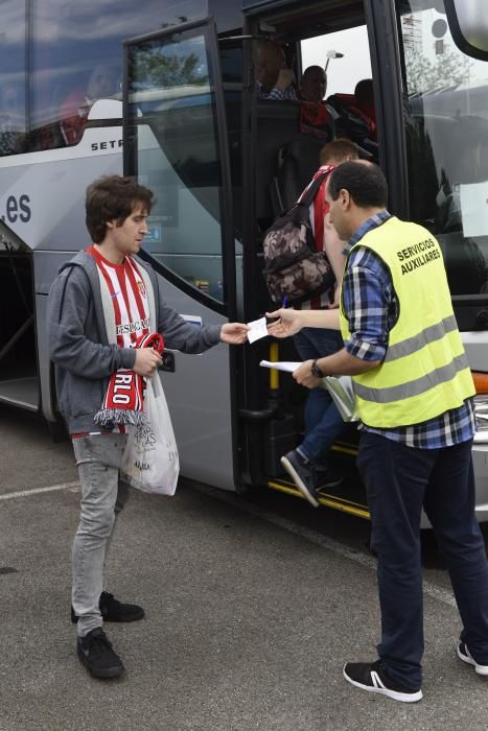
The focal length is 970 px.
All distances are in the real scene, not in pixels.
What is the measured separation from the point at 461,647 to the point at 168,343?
5.48 ft

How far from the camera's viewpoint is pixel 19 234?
6.68m

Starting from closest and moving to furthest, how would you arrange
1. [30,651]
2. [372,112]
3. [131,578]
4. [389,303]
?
[389,303] → [30,651] → [131,578] → [372,112]

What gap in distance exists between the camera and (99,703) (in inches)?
135

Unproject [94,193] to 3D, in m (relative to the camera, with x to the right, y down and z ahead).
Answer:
(-0.56, -0.65, 3.66)

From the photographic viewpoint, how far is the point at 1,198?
695cm

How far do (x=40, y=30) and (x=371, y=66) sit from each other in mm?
3088

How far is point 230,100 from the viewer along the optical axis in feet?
15.6

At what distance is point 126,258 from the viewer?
12.4ft

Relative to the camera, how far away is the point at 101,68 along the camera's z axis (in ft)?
19.1

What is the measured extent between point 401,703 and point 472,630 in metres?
0.37

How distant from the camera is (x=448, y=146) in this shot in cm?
435

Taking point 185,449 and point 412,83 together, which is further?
point 185,449

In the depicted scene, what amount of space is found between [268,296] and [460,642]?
2059mm

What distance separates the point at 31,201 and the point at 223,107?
7.39 ft

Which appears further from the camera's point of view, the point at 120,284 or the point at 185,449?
the point at 185,449

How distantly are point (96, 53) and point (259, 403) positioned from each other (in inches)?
97.7

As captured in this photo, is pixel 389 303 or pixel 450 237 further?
pixel 450 237

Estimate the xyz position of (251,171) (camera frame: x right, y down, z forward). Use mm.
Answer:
(36, -943, 4715)

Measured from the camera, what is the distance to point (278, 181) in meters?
5.11

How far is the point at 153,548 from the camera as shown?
496cm

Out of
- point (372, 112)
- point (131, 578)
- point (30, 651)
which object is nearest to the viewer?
point (30, 651)

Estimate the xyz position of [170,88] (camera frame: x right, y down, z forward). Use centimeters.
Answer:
(-38, -146, 509)
